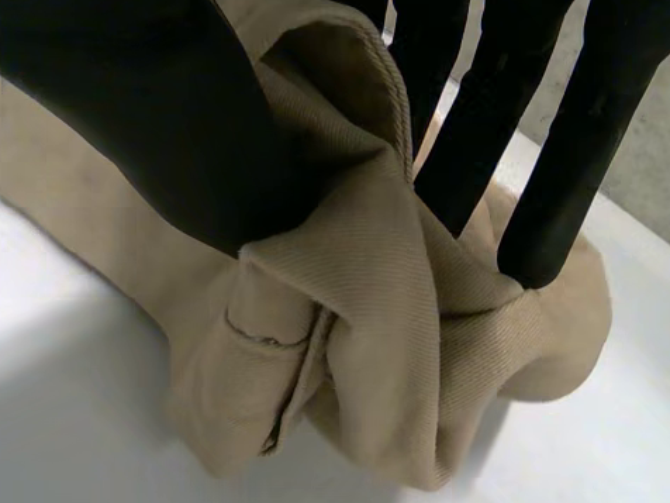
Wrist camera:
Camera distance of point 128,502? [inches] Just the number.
4.6
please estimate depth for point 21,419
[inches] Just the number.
4.7
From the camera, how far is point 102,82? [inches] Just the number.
2.5
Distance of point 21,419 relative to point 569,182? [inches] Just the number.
5.3
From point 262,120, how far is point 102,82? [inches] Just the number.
1.0
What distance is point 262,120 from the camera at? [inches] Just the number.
3.3
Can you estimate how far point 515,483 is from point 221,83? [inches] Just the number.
6.3
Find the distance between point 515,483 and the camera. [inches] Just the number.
7.0
